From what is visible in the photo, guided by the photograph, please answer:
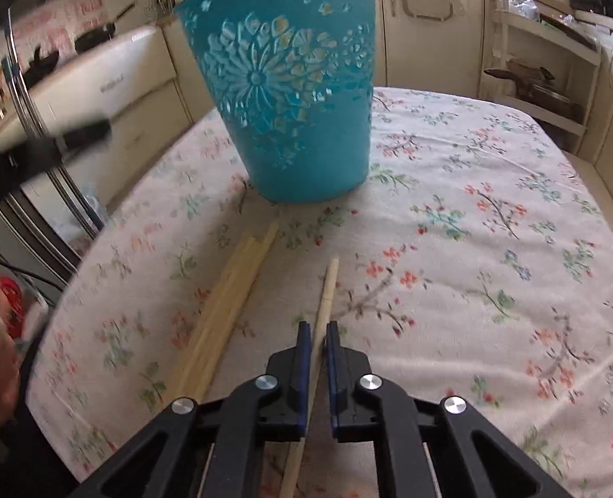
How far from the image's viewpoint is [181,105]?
49.96 inches

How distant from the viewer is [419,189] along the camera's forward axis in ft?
0.610

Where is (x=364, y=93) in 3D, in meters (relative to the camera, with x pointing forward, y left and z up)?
(0.143, -0.034, 0.097)

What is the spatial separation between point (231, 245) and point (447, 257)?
13.9cm

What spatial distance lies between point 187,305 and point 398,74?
3.528 feet

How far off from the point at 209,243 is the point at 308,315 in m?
0.094

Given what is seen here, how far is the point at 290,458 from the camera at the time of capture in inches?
3.51

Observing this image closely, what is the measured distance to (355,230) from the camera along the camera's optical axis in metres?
0.169

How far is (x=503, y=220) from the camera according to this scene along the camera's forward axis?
0.503 feet

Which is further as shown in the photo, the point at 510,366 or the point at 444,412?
the point at 510,366

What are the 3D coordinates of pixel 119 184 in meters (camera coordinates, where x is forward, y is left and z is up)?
(1.050, 0.913, 0.328)

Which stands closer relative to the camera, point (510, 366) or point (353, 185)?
point (510, 366)

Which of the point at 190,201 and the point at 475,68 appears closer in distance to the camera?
the point at 190,201

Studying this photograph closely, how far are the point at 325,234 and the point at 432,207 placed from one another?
0.257 feet

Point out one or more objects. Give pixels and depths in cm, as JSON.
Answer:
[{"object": "teal plastic basket", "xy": [301, 99], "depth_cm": 12.9}, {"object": "flowered tablecloth", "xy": [494, 234], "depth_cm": 14.7}, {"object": "single chopstick", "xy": [328, 285], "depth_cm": 14.4}]

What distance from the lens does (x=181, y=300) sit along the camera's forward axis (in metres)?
0.155

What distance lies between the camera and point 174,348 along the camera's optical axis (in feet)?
0.438

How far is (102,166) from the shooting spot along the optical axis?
0.921m
